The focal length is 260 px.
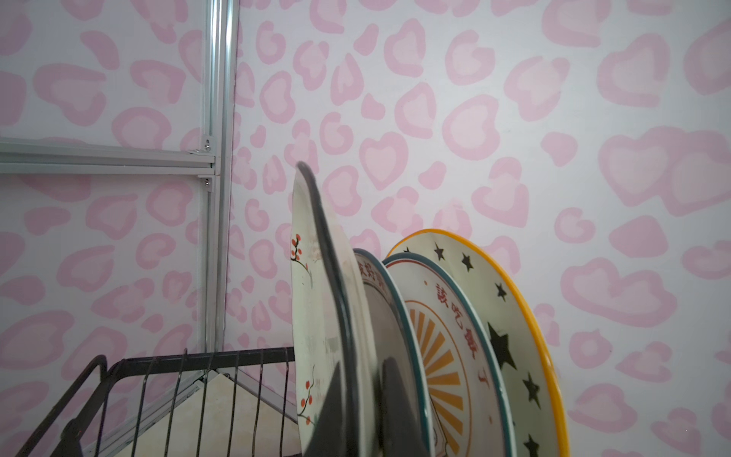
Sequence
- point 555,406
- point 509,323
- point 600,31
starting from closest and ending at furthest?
point 555,406 < point 509,323 < point 600,31

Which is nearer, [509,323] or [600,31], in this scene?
[509,323]

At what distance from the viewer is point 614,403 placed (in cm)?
30.2

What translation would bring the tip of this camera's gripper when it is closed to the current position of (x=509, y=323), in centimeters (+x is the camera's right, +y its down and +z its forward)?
(8.2, -0.3, 4.6)

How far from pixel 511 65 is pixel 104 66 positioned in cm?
49.1

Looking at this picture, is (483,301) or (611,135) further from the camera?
(611,135)

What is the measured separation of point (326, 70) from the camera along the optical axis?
1.241 feet

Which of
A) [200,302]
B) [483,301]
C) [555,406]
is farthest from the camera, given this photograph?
[200,302]

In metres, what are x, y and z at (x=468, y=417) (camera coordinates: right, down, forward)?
(0.066, 0.109, 0.158)

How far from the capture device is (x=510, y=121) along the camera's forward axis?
30.5 cm

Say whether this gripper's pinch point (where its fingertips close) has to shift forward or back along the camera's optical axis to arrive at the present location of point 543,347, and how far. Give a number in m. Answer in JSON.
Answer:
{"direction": "forward", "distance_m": 0.023}

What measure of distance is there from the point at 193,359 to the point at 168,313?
30.3cm

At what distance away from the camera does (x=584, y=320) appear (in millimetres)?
303

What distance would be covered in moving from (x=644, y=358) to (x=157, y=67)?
0.705 m

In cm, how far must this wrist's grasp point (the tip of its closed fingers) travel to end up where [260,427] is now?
47.1

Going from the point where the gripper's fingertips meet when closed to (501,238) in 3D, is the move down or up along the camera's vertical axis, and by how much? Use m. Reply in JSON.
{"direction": "up", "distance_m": 0.041}

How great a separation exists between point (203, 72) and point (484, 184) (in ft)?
1.514

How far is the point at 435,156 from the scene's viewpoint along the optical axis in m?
0.342

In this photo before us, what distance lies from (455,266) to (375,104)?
26.4cm

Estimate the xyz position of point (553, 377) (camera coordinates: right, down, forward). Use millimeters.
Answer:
(85, 61, 114)

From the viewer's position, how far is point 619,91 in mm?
265

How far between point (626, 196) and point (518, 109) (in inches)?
5.65

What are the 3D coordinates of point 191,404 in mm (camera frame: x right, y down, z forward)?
(-303, 289, 452)

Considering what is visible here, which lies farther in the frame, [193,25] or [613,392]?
[193,25]

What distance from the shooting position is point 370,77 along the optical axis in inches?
14.06

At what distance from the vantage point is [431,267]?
183mm

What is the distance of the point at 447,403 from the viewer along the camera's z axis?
0.585 ft
